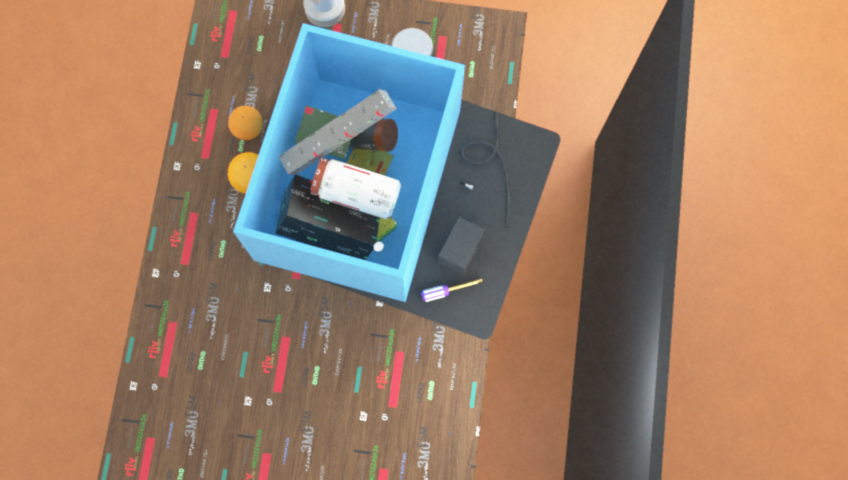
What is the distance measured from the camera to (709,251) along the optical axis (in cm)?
264.8

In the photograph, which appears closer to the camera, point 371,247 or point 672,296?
point 672,296

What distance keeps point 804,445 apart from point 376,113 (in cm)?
152.2

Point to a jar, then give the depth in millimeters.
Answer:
(355, 188), 1735 millimeters

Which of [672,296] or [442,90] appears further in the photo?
[442,90]

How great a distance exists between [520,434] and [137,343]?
1.07 meters

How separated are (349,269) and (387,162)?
27.9cm

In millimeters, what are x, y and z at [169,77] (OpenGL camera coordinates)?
(-707, 451, -2761)

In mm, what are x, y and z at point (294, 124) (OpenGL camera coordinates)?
(-244, 218, -1874)

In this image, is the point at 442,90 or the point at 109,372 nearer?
the point at 442,90

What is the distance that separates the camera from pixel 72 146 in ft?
8.89

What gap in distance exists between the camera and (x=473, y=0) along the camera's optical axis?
9.258 ft

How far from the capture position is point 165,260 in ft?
6.23

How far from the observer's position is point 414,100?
1.96 metres

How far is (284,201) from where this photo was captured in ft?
5.88

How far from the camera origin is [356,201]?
1.74 meters

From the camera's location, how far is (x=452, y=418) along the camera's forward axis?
183.0 centimetres

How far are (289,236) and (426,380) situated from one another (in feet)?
1.21
